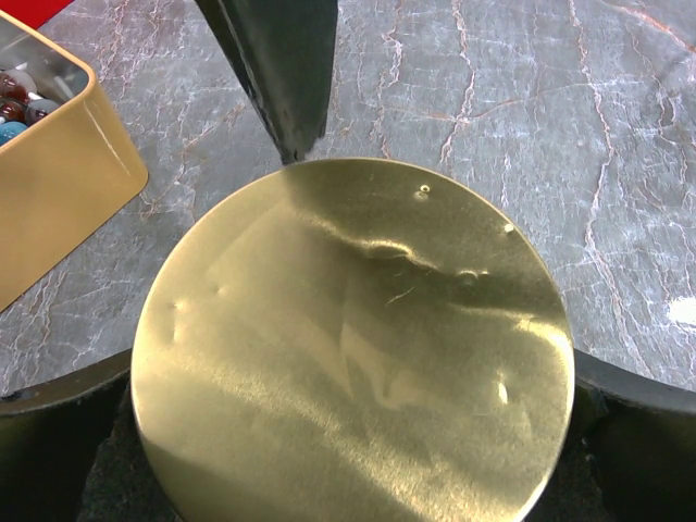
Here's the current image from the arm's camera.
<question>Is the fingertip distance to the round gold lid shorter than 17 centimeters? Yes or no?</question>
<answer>Yes</answer>
